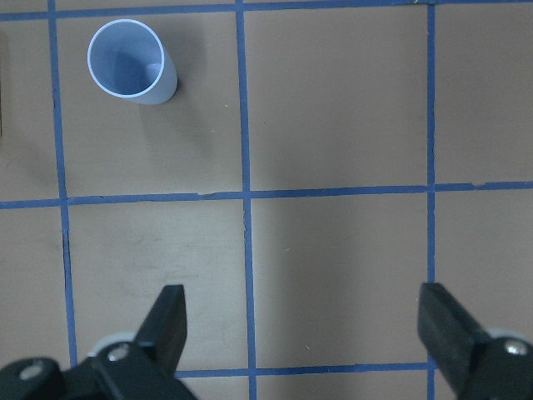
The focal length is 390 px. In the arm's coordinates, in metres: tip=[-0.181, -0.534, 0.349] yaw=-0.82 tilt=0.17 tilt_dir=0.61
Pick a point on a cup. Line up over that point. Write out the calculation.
Cup: pixel (132, 67)
Spot straight below the gripper: (282, 218)
Offset right in the image ≈ -0.183 m
Offset up in the image ≈ 0.191 m
Image right, in the arm's axes = (cos(yaw), sin(yaw)) = (cos(-0.82), sin(-0.82)) = (0.682, -0.731)
Image up, in the arm's axes = (-sin(yaw), cos(yaw)) = (0.731, 0.682)
Move = offset right * image right + offset up * image up = -0.183 * (0.682, -0.731) + 0.191 * (0.731, 0.682) = (0.015, 0.264) m
Goal = tip + move = (-0.181, -0.534) + (0.015, 0.264) = (-0.166, -0.270) m
Length of the move = sqrt(0.015^2 + 0.264^2) = 0.264 m
Lined up to begin with (within 0.02 m)? 0.264 >= 0.02, so no
